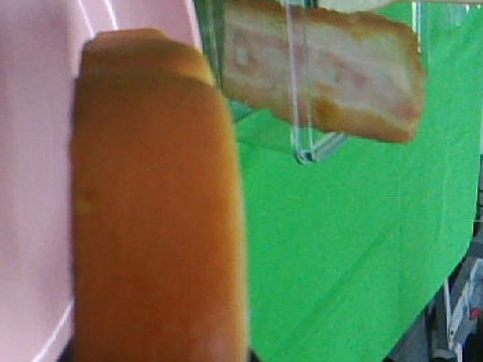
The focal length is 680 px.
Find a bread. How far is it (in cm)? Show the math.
Position in the image: (161, 329)
Edge pixels: (75, 298), (246, 296)
Size in the image = sqrt((246 - 75)^2 + (298 - 296)^2) = 171 px
Real size ≈ 1.8 cm
Depth = focal length * real size / size in the image = 680 * 1.8 / 171 = 7.2 cm
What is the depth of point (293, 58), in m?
0.25
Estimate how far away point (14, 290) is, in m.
0.21
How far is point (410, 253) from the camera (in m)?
0.53
